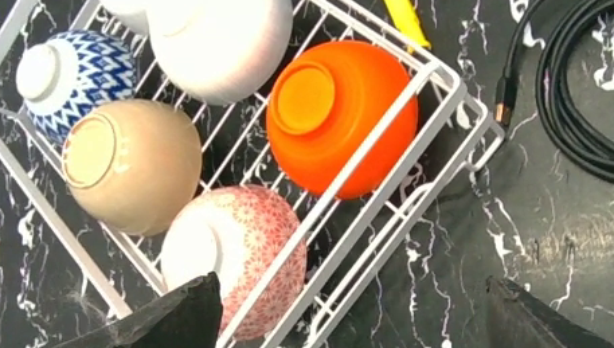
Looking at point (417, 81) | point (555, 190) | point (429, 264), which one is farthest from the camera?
point (429, 264)

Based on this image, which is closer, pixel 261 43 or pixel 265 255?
pixel 265 255

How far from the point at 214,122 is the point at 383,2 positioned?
7.39 inches

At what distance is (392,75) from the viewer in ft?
1.25

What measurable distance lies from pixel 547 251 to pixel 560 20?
163mm

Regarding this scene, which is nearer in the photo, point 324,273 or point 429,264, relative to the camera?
point 324,273

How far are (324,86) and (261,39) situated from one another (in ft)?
0.31

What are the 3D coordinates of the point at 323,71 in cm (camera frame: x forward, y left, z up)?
(37.2, -1.1, 6.3)

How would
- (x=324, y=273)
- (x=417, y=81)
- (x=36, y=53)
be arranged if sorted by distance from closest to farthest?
(x=417, y=81)
(x=324, y=273)
(x=36, y=53)

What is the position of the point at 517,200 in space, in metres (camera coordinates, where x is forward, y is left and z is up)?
(0.388, -0.146, -0.018)

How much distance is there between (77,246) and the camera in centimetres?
46.4

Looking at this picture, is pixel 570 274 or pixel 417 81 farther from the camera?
pixel 570 274

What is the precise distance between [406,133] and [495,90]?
84 mm

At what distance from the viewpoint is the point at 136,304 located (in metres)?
0.56

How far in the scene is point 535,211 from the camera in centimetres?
38.0

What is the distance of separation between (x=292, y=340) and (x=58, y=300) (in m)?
0.29

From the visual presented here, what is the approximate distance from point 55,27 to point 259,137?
1.115 feet

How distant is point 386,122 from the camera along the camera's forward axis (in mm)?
297

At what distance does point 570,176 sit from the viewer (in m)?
0.37

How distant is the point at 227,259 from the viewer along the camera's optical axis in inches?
15.35

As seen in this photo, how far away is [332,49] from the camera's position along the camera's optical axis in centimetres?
39.4

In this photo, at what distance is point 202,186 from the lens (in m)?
0.49

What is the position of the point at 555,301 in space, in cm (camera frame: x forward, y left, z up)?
(36.0, -16.3, -8.3)
